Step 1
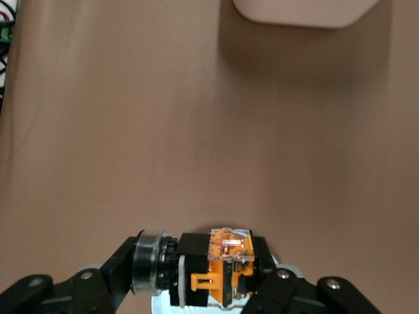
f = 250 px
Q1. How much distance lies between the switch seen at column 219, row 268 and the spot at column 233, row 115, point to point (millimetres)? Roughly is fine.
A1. 276

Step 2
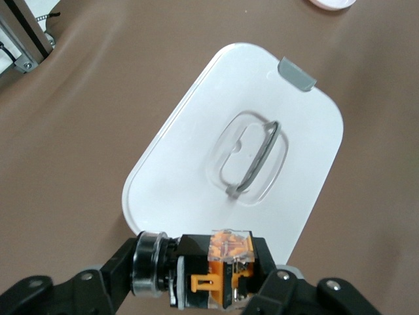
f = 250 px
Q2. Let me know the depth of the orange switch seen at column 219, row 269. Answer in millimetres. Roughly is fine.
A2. 120

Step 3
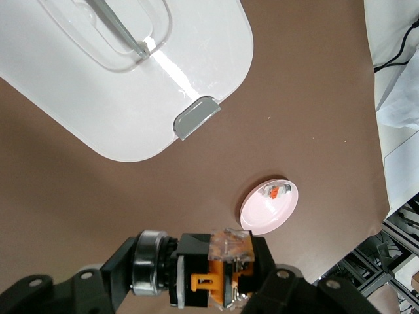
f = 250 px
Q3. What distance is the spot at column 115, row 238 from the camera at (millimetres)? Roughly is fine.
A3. 555

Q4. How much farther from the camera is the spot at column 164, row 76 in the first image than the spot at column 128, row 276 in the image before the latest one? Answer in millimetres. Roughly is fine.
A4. 240

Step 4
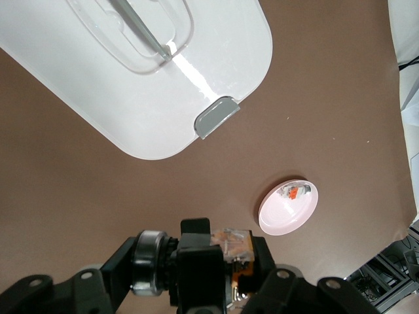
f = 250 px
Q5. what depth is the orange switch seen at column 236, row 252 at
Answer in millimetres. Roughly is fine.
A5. 127

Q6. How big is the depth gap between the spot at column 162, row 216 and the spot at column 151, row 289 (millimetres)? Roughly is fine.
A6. 449

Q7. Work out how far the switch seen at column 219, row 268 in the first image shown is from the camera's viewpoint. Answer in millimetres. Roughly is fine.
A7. 122

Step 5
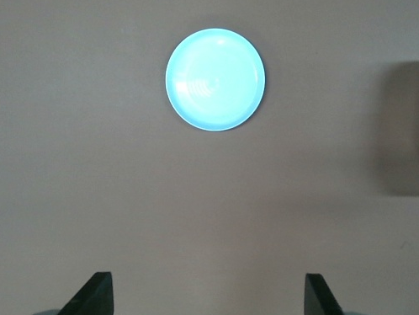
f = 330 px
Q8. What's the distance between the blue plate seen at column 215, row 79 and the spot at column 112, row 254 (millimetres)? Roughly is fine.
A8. 422

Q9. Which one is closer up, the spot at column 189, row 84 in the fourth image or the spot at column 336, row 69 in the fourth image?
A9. spot at column 189, row 84 in the fourth image

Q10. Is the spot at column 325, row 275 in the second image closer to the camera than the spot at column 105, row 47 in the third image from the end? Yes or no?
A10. no

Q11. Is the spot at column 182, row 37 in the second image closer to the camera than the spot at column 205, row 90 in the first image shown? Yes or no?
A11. no

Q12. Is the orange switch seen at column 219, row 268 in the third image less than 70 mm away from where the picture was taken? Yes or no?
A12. no

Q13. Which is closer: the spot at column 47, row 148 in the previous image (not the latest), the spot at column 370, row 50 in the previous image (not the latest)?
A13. spot at column 47, row 148 in the previous image (not the latest)

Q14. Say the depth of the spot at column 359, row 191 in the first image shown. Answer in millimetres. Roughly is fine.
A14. 365

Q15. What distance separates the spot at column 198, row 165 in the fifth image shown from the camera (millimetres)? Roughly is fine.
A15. 654

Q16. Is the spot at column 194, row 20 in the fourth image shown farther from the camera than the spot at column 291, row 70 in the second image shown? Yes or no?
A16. no

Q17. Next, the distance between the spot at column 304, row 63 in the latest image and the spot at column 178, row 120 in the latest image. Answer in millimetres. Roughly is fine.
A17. 264

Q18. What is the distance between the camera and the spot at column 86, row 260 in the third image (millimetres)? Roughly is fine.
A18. 551

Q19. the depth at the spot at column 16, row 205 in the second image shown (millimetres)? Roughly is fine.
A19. 407

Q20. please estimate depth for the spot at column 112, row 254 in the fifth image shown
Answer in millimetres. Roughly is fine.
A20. 699

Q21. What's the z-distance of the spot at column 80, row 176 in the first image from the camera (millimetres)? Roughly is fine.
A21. 363

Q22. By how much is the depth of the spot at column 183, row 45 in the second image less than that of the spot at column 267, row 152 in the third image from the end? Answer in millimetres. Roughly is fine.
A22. 85

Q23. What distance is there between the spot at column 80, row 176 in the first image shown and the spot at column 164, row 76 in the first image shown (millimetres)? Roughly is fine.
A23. 189

